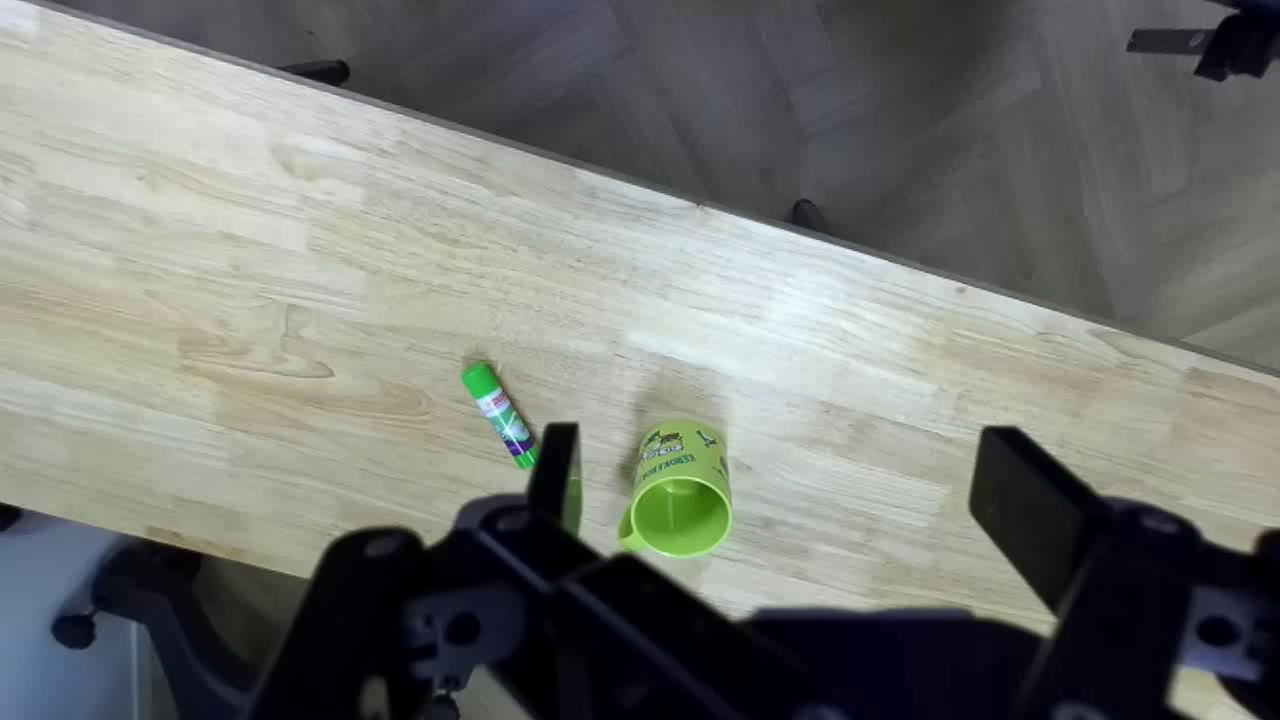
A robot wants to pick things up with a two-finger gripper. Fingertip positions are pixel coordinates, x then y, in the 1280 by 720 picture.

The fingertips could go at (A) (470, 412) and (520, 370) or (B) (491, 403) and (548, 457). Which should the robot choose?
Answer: A

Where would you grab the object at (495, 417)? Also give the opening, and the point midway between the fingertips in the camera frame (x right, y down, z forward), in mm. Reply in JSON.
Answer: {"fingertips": [[479, 426], [537, 393]], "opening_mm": 69, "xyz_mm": [-126, 43, 682]}

